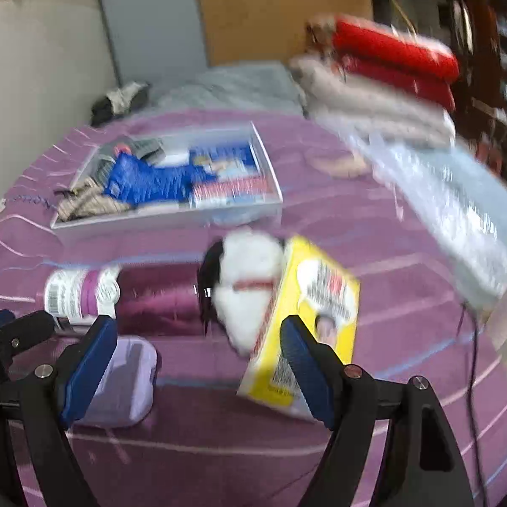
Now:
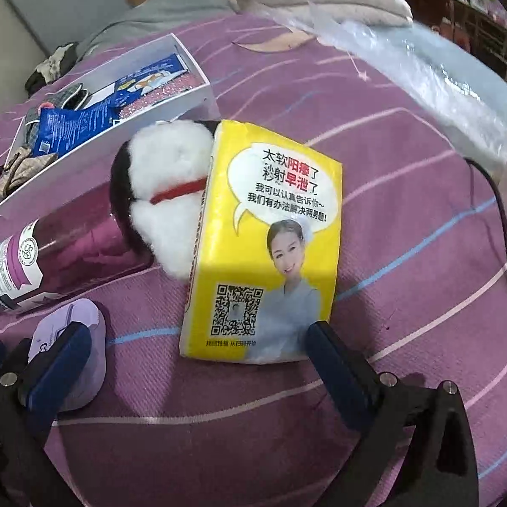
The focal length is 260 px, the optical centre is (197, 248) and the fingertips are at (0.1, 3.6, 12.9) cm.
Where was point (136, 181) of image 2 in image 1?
[224, 270]
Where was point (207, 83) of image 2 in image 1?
[281, 199]
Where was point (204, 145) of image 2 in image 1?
[278, 257]
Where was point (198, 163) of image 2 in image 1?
[273, 269]
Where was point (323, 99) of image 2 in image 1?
[366, 238]
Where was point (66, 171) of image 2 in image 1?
[138, 226]
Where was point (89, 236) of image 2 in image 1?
[170, 300]
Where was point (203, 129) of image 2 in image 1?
[278, 244]
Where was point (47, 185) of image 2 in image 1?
[114, 229]
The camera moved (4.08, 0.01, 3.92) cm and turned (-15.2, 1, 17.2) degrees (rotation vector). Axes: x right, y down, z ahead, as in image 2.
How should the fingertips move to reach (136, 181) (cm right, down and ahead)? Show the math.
Match in image 1: (224, 270)
Lens distortion: small
With the camera's turn undone = (224, 270) rotated by (15.2, -1, -17.2) degrees = (215, 193)
Shift in x = 215 - 136 = 79 px
Pixels from centre = 215 - 197 = 18 px
Depth = (focal length * move right - pixels from centre * move ahead) / shift = (260 * 4.08 - 18 * 3.92) / 79 = (1060.8 - 70.56) / 79 = 990.24 / 79 = 12.5 cm
Right of the camera: about -3.1 cm
Down from the camera: about -3.4 cm
Offset = (right, down, depth) - fingertips = (-3.1, -3.4, 12.5) - (0.1, 3.6, 12.9) = (-3.2, -7.0, -0.4) cm
If I closed now, would that point be between the fingertips? no
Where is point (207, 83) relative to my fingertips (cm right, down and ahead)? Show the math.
Match in image 1: (281, 199)
Lens distortion: noticeable, but triangulation still works here
With the camera's turn undone = (281, 199) rotated by (15.2, -1, -17.2) degrees = (254, 98)
Shift in x = 254 - 207 = 47 px
Pixels from centre = 254 - 197 = 57 px
Depth = (focal length * move right - pixels from centre * move ahead) / shift = (260 * 4.08 - 57 * 3.92) / 47 = (1060.8 - 223.44) / 47 = 837.36 / 47 = 17.8 cm
Right of the camera: about 0.8 cm
Down from the camera: about -13.2 cm
Offset = (right, down, depth) - fingertips = (0.8, -13.2, 17.8) - (0.1, 3.6, 12.9) = (0.7, -16.8, 4.9) cm
If I closed now, would that point be between the fingertips? no
